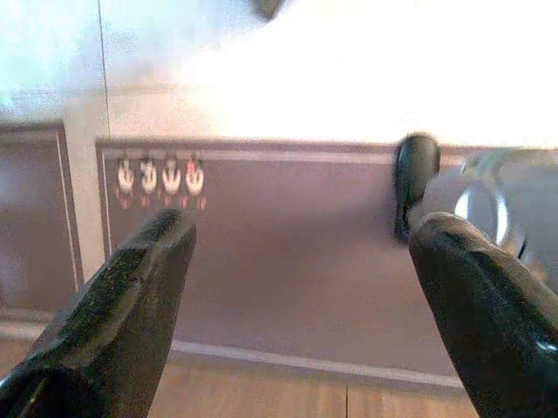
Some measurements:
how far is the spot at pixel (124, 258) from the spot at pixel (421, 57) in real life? 23.8 inches
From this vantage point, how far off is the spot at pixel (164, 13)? 24.5 inches
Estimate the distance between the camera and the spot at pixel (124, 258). 2.8 inches
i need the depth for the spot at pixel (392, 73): 22.5 inches
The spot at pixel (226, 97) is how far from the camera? 24.7 inches
